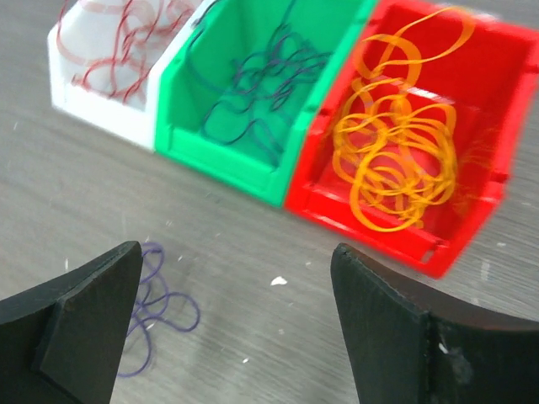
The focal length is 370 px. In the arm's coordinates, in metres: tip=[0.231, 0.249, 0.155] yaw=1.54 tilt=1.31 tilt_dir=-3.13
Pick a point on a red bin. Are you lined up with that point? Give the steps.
Red bin: at (484, 77)
Going straight down, the gripper lands at: (261, 307)
Gap right in the image ≈ 0.184 m
Gap up in the image ≈ 0.165 m
Image right, in the arm's axes = (cos(yaw), sin(yaw)) = (cos(1.54), sin(1.54)) = (0.031, 1.000)
Image up, in the arm's axes = (-sin(yaw), cos(yaw)) = (-1.000, 0.031)
Move = gap right × image right + gap up × image up = 0.184 × (0.031, 1.000) + 0.165 × (-1.000, 0.031) = (-0.159, 0.189) m
Target = tip + move = (0.231, 0.249) + (-0.159, 0.189) = (0.072, 0.438) m
Length of the move = √((-0.159)² + 0.189²) = 0.247 m
Lined up (within 0.02 m)? 0.247 ≥ 0.02, so no
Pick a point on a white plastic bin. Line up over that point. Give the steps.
White plastic bin: at (92, 18)
Going straight down, the gripper lands at: (261, 307)
Gap right in the image ≈ -0.143 m
Gap up in the image ≈ 0.248 m
Image right, in the arm's axes = (cos(yaw), sin(yaw)) = (cos(1.54), sin(1.54)) = (0.031, 1.000)
Image up, in the arm's axes = (-sin(yaw), cos(yaw)) = (-1.000, 0.031)
Move = gap right × image right + gap up × image up = -0.143 × (0.031, 1.000) + 0.248 × (-1.000, 0.031) = (-0.252, -0.135) m
Target = tip + move = (0.231, 0.249) + (-0.252, -0.135) = (-0.021, 0.114) m
Length of the move = √((-0.252)² + (-0.135)²) = 0.286 m
Already lined up (within 0.02 m)? 0.286 ≥ 0.02, so no
